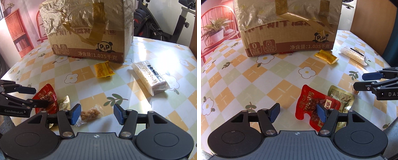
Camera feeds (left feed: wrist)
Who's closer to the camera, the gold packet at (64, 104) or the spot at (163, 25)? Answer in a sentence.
The gold packet at (64, 104) is in front.
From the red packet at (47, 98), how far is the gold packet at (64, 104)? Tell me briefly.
roughly 0.046 m
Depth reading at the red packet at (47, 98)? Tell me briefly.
Maybe 0.198 m.
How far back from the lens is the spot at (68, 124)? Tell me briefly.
0.067 m from the camera.
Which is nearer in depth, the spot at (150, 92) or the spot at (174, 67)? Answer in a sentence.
The spot at (150, 92) is nearer.
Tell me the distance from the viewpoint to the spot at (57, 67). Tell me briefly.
Close to 0.312 m.
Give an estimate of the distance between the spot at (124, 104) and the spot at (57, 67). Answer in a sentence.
It comes to 0.246 m.
